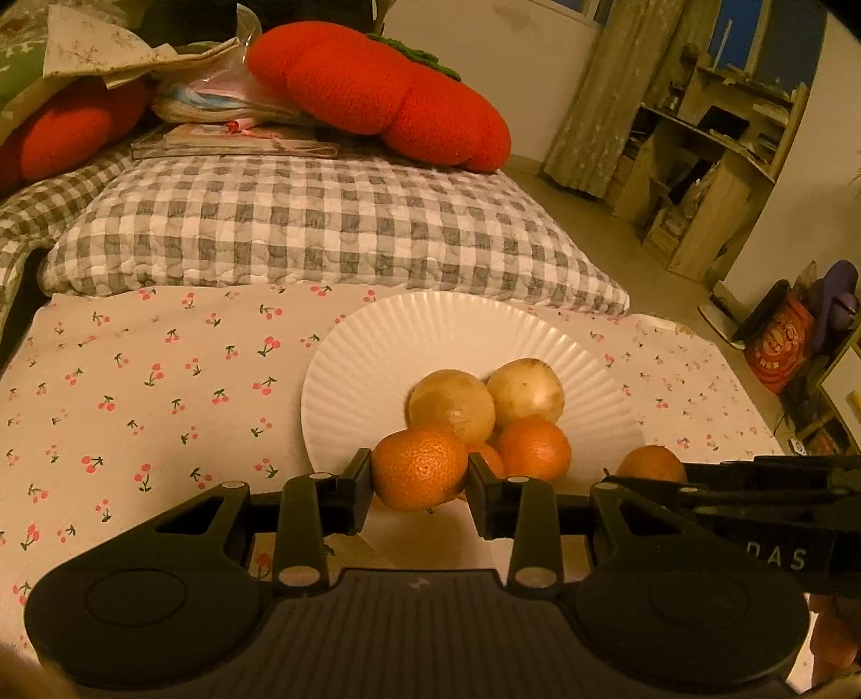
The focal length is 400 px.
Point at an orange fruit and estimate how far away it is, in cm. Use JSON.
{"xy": [417, 464], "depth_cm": 12.9}
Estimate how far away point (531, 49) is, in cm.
162.6
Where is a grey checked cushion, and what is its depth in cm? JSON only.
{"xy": [195, 219], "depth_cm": 27.9}
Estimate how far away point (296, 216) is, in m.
0.310
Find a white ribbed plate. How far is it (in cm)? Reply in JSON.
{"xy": [363, 372], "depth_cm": 23.6}
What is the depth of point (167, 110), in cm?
37.9
